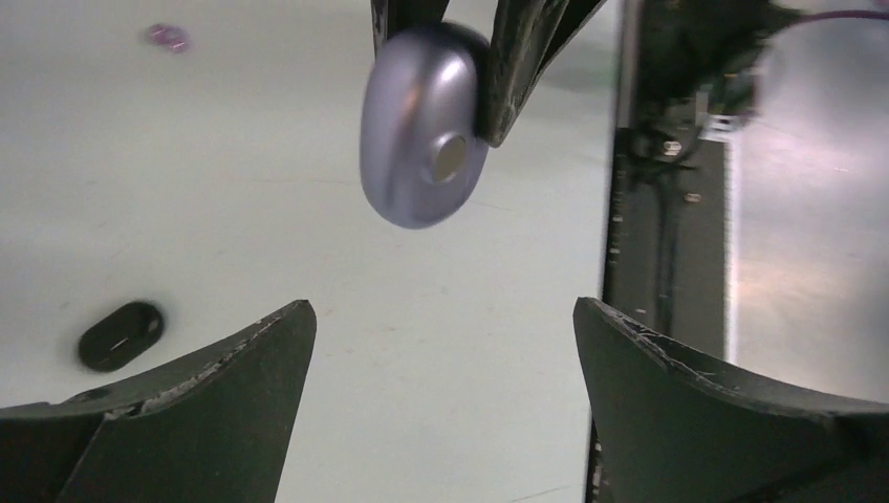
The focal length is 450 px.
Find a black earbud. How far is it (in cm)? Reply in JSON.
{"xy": [121, 335], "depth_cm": 34.5}
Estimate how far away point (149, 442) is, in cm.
6.9
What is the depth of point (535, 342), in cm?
40.8
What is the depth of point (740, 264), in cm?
44.4
